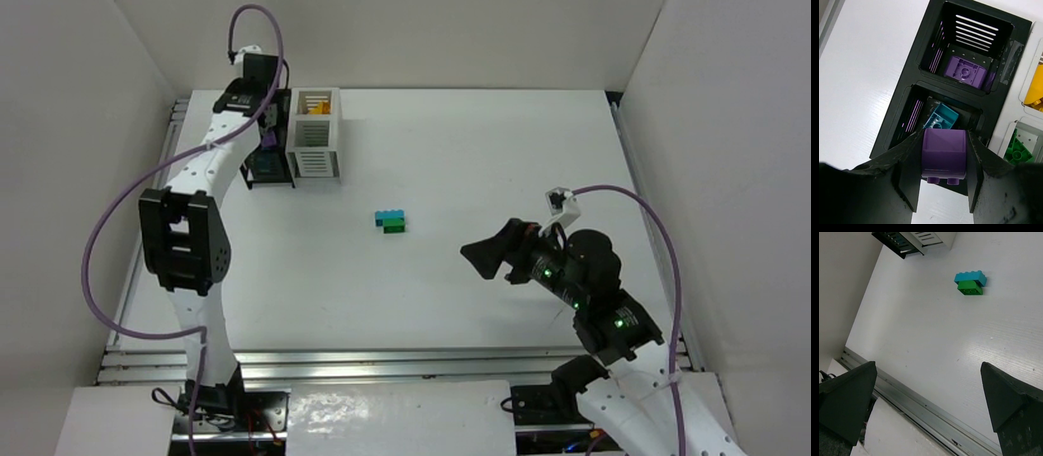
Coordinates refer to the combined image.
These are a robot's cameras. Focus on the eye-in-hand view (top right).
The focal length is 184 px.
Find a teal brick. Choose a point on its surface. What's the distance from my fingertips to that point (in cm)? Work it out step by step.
Where the fingertips would meet: at (944, 134), depth ~ 14.9 cm
Teal brick: at (942, 118), depth ~ 26.3 cm
Forward = object depth - fingertip depth = 26.3 - 14.9 = 11.4 cm
Right of the fingertips ~ -0.8 cm
Down from the fingertips ~ -0.9 cm
Straight-line distance = sqrt(forward**2 + right**2 + down**2) = sqrt(11.4**2 + (-0.8)**2 + (-0.9)**2) = 11.5 cm
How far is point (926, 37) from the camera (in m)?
0.185
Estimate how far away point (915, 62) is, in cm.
18.4
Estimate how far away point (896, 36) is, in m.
0.317
